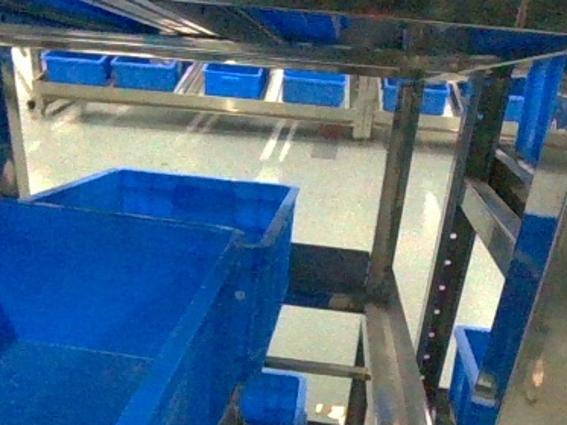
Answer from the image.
Question: Which has the lower depth value, the point at (x=558, y=280) or the point at (x=269, y=308)? Answer in a sentence.
Answer: It's the point at (x=558, y=280).

Question: Are the camera and the point at (x=462, y=3) separated by more than 11cm? Return a boolean.
Answer: true

Question: How much is the distance from the point at (x=19, y=167) to the point at (x=462, y=3)? Roughly is fine. Answer in a sentence.
Answer: They're about 102cm apart.

Question: Is the separation between the point at (x=180, y=178) and the camera under 210cm? Return a boolean.
Answer: true

